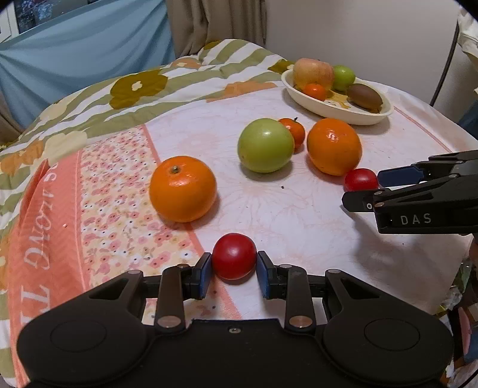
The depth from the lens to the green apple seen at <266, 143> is 7.6 in.
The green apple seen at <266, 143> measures 2.0 in across.
